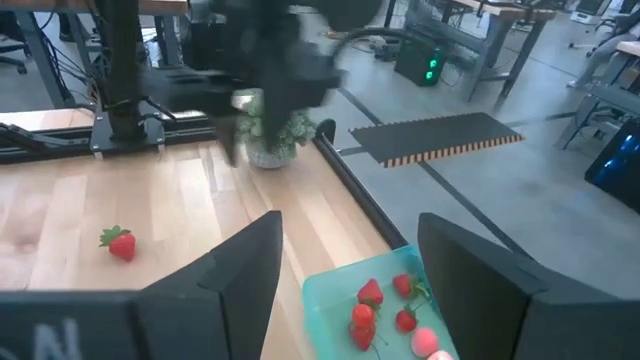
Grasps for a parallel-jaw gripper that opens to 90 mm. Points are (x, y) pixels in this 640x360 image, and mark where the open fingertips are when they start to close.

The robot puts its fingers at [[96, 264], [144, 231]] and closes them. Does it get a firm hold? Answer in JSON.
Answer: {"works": true}

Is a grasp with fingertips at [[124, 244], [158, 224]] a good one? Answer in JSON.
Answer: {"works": false, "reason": "finger_hits_object"}

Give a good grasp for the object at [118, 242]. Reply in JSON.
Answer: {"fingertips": [[101, 259], [137, 234]]}

